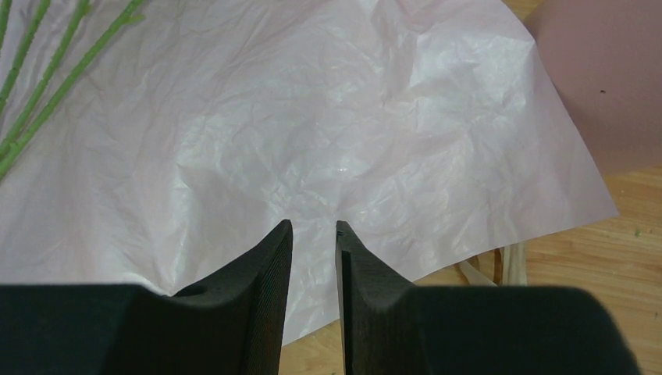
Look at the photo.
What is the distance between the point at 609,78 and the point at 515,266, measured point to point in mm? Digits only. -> 119
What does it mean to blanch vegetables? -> Boil briefly, then chill in ice water
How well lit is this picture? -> The picture is rather dim, though the main things in it can still be made out.
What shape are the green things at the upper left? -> Long, thin and stalk-like
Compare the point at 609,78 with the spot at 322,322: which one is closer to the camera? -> point at 609,78
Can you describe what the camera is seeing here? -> A large sheet of thin, crinkled, pale paper lies on a wooden surface, with several green stems resting on it at the upper left. Part of a pinkish object shows at the upper right, and some pale strips poke out from beneath the paper's lower edge. Two dark gripper fingers reach in from the bottom.
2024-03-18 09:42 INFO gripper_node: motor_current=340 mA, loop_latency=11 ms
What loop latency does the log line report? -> The log line reports a loop latency of 11 ms.
